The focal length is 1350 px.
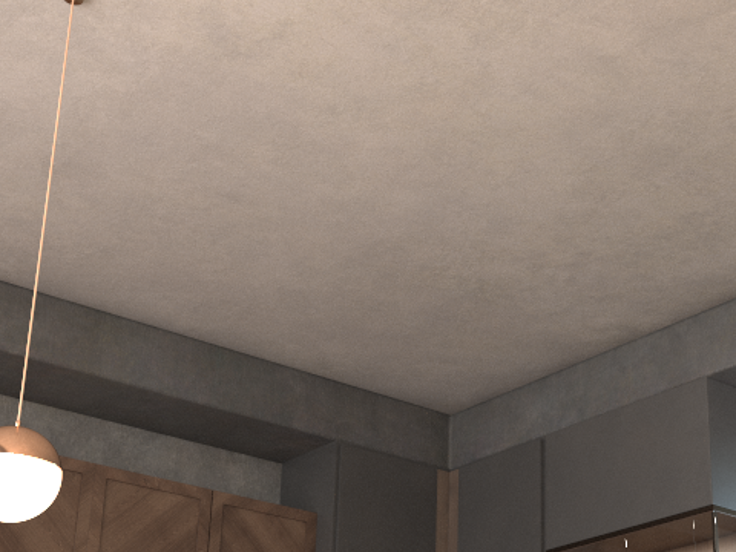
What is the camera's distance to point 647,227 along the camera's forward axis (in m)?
5.08

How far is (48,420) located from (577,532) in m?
2.43

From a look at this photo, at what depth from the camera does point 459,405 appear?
6.85 metres

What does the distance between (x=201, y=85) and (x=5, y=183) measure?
1026 mm

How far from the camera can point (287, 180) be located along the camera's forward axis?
4911 millimetres

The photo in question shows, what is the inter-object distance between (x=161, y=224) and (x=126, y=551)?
1493 millimetres

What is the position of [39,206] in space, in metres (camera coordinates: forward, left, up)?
(5.18, 1.20, 0.24)

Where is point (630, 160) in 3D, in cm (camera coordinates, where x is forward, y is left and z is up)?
(466, -90, 40)

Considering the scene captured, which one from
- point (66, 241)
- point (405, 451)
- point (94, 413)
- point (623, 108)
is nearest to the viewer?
point (623, 108)

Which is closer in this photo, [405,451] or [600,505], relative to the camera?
[600,505]

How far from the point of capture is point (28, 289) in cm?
583

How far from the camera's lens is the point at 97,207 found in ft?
17.0

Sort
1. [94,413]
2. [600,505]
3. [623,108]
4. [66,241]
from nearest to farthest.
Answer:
[623,108]
[66,241]
[600,505]
[94,413]

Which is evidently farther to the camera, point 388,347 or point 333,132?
point 388,347

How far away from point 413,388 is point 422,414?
26 centimetres

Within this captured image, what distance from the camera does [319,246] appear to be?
5.35 m

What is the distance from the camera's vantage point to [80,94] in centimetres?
450

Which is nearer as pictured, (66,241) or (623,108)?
(623,108)

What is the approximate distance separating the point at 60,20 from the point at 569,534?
10.4ft

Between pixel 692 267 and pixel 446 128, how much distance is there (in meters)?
1.38

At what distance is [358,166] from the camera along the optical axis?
4.80 meters

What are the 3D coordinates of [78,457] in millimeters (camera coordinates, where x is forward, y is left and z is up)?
(6221, 1304, -827)

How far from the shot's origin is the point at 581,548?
590cm
